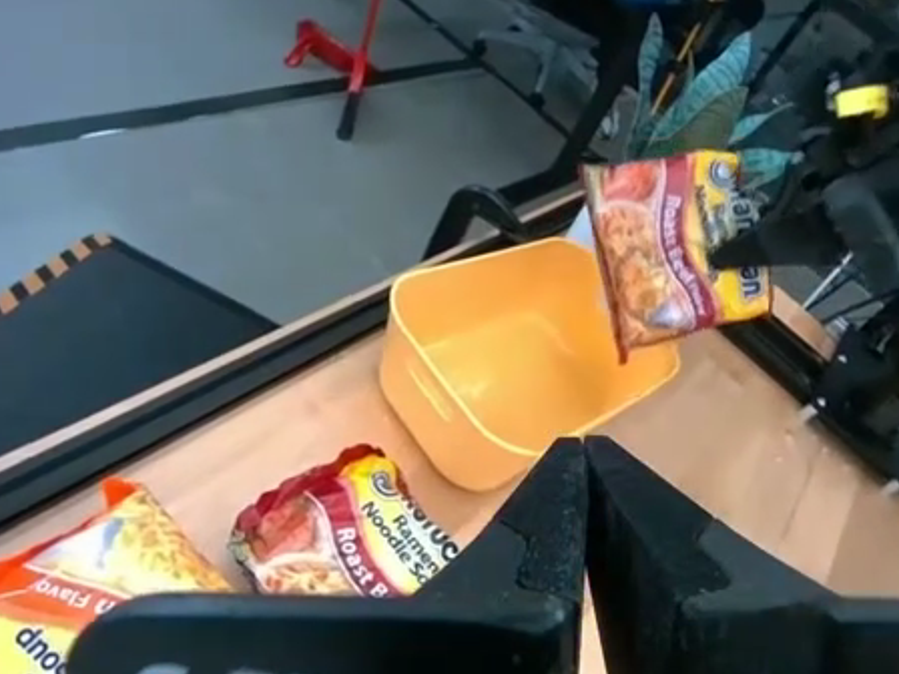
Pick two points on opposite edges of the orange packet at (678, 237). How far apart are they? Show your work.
Real size ≈ 11.6 cm
Edge pixels: (662, 159), (697, 330)
Size in pixels = √((697 - 662)² + (330 - 159)²) = 175 px
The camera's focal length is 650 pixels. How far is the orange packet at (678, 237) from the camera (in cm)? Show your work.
Distance from the camera = focal length · real size / size in pixels = 650 · 11.6 / 175 = 43.1 cm
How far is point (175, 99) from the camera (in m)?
2.038
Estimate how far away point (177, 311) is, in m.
1.347
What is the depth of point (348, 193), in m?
2.088
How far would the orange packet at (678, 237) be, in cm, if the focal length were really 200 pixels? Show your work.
Distance from the camera = focal length · real size / size in pixels = 200 · 11.6 / 175 = 13.3 cm
